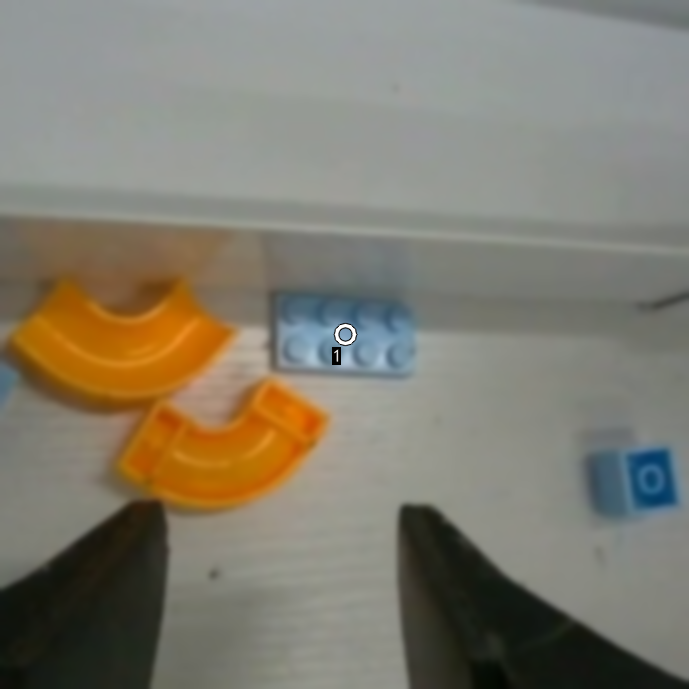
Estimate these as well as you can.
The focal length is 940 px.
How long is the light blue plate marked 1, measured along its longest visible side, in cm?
3.2 cm
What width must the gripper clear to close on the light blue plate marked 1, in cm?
1.7 cm
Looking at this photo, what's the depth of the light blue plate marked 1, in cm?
20.2 cm
